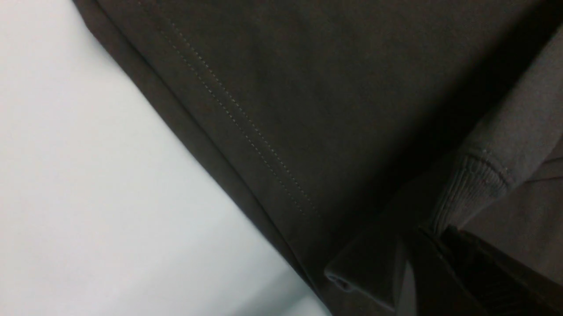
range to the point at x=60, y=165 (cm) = 20
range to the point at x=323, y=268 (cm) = 21
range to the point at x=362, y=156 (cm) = 20
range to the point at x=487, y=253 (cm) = 10
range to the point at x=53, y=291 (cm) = 21
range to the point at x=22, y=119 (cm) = 20
